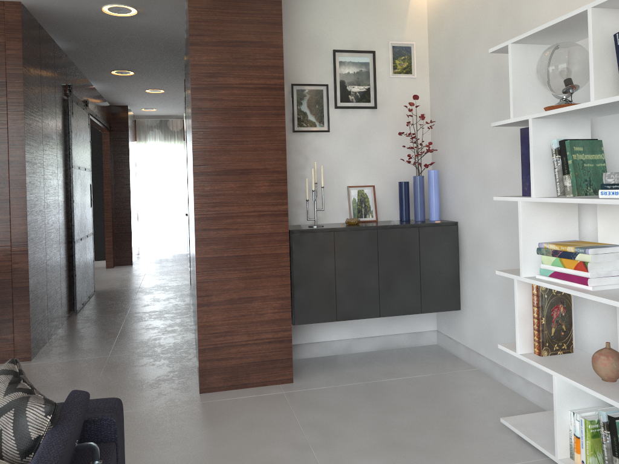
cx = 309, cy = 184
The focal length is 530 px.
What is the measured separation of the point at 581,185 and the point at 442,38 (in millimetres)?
1827

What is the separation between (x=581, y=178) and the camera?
86.4 inches

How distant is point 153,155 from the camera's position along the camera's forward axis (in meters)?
9.85

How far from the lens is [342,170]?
12.3 ft

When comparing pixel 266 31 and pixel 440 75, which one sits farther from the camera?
pixel 440 75

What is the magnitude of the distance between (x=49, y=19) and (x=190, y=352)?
9.19ft

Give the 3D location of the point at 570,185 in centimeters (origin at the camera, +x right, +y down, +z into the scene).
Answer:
(108, 0, 221)

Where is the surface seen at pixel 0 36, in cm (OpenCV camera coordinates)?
(-217, -104, 376)

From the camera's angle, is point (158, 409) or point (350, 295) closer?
point (158, 409)

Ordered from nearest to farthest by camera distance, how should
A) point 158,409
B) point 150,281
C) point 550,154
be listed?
point 550,154
point 158,409
point 150,281

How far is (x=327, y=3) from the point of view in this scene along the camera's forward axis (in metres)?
3.73

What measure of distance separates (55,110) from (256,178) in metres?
2.59

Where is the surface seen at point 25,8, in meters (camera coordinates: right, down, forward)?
(-2.07, -1.28, 3.89)

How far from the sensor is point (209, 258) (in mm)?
3099

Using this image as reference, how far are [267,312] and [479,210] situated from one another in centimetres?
144

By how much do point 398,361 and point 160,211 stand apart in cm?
716

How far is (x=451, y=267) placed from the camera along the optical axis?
3496 millimetres

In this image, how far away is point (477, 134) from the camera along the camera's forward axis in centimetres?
329

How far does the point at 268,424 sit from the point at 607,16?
2.34 meters

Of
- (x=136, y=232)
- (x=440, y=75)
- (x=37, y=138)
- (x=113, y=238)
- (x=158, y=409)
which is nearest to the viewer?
(x=158, y=409)

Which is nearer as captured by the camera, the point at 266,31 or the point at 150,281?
the point at 266,31

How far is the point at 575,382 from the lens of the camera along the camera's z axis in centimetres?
208

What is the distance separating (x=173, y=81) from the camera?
266 inches
